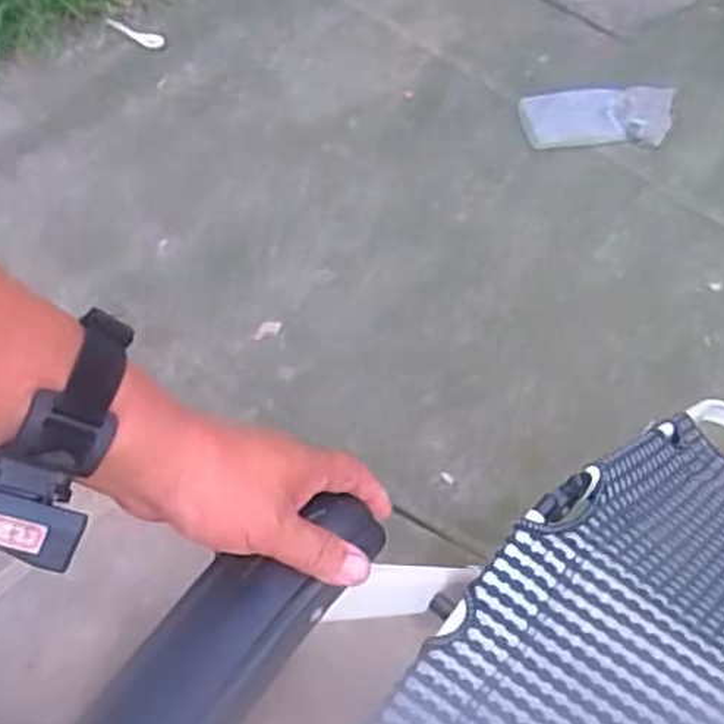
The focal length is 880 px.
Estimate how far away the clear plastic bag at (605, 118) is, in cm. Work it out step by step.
Edge pixels: (520, 120), (672, 116)
Physical size: about 26.2 cm
Size in the image = sqrt((672 - 520)^2 + (120 - 116)^2) = 152 px
Distance from the camera = focal length * physical size / size in the image = 880 * 26.2 / 152 = 151.7 cm
